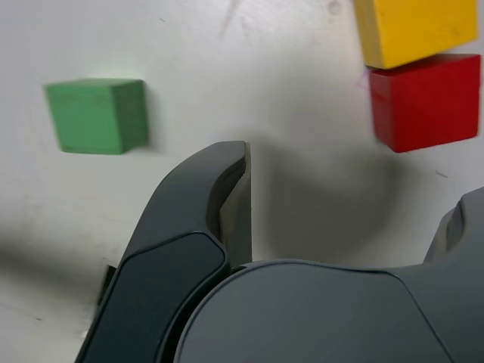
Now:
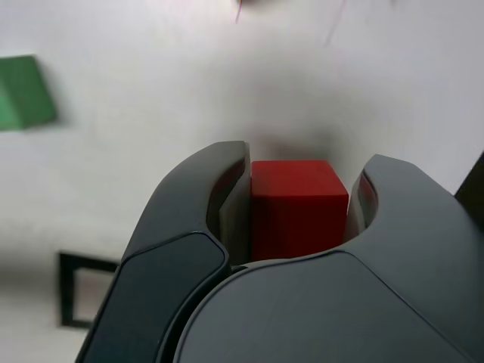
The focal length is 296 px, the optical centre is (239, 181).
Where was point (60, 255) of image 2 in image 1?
[109, 267]
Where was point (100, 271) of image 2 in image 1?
hidden
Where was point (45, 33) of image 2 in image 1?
[160, 64]
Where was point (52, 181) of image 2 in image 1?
[125, 199]
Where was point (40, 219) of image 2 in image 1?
[102, 231]
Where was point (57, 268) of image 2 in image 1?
[104, 279]
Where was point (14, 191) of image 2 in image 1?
[86, 201]
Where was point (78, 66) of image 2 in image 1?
[182, 98]
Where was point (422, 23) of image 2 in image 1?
out of view
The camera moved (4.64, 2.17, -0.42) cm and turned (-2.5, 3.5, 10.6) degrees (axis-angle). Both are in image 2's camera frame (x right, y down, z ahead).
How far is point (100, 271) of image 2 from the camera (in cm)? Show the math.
Same point in image 1: hidden, so can't triangulate
Depth ~ 27.4 cm
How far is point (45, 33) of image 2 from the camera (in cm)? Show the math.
Same point in image 1: (160, 64)
Lens distortion: small
Corrected for the turn = (160, 64) rotated by (2.5, -3.5, -10.6) degrees = (116, 65)
Shift in x = 116 - 45 = 71 px
Pixels from centre = 116 - 239 = -123 px
Depth = (focal length * move right - pixels from centre * move ahead) / shift = (296 * 4.64 - (-123) * (-0.42)) / 71 = (1373.44 - 51.66) / 71 = 1321.78 / 71 = 18.6 cm
